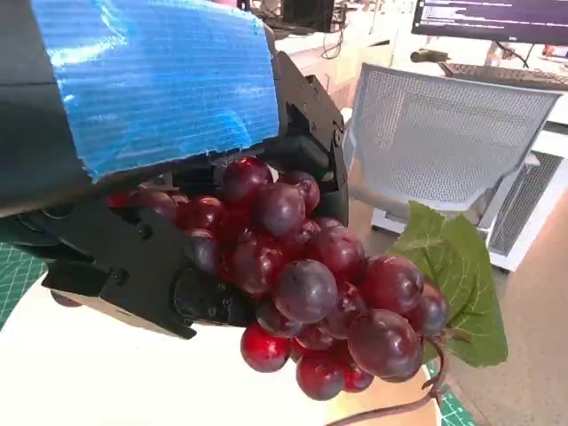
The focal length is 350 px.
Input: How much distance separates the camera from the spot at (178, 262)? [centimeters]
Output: 9.7cm
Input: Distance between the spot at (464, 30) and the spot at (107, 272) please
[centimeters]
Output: 134.2cm
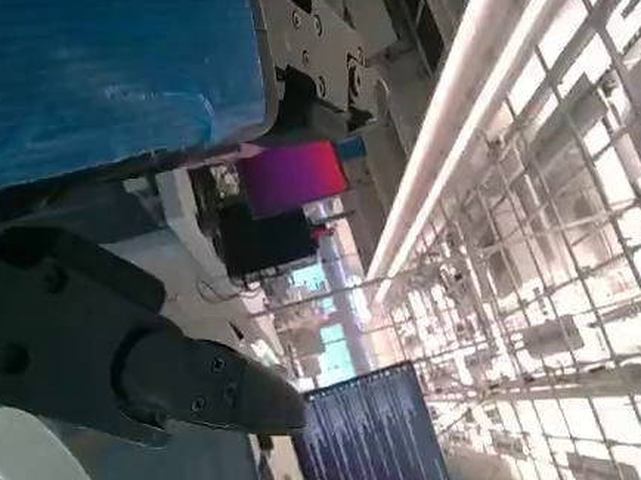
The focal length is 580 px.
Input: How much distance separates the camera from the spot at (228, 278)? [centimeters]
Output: 226.1cm
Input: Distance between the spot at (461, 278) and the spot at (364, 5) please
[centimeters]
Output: 258.9cm
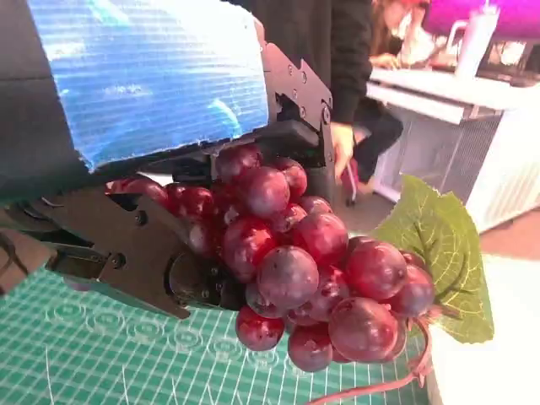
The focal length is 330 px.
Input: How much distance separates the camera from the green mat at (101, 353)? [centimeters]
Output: 23.4cm
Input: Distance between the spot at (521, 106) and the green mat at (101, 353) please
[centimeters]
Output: 194.2cm
